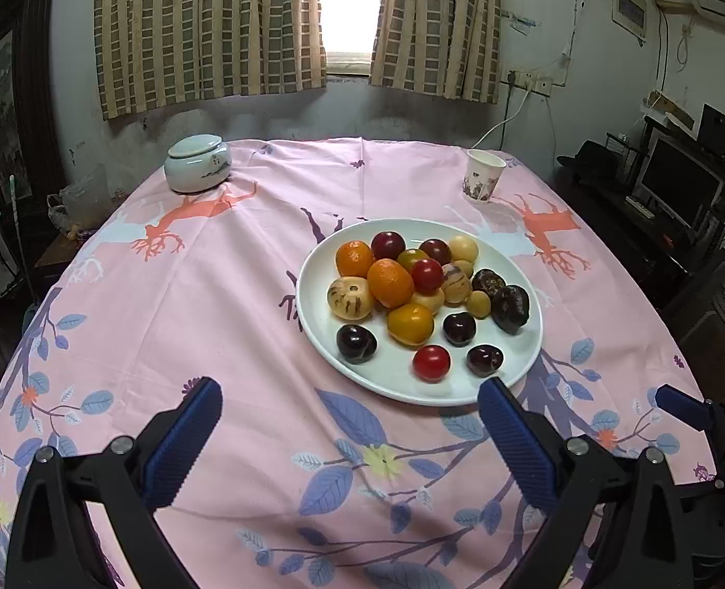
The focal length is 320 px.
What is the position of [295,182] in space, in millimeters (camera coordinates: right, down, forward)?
(-119, -200, 535)

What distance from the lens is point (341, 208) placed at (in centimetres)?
48.2

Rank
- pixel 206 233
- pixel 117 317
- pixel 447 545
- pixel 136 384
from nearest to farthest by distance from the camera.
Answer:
pixel 447 545 → pixel 136 384 → pixel 117 317 → pixel 206 233

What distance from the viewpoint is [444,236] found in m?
0.40

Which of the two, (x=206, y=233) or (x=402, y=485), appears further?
(x=206, y=233)

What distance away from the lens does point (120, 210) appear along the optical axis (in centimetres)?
44.3

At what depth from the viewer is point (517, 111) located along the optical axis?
1034 mm

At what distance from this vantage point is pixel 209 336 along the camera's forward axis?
0.952 feet

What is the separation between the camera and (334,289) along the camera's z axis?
0.30m

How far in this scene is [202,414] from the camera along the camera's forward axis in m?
0.09

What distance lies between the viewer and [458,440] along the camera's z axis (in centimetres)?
23.4

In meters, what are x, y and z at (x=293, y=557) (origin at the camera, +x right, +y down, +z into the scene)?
(-0.044, 0.180, 0.158)

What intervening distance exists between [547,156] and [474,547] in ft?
4.86

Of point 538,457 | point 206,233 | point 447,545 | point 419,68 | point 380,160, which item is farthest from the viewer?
point 419,68

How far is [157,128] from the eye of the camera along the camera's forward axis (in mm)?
965

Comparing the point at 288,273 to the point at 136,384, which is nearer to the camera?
the point at 136,384

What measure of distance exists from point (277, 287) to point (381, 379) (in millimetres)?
155

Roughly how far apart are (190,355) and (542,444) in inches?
11.61

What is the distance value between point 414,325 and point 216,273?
0.24 m

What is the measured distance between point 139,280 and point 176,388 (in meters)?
0.18

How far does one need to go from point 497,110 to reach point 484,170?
83.5cm

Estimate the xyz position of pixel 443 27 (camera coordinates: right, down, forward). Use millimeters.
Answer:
(266, -835, 713)

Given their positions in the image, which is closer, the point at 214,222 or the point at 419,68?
the point at 214,222
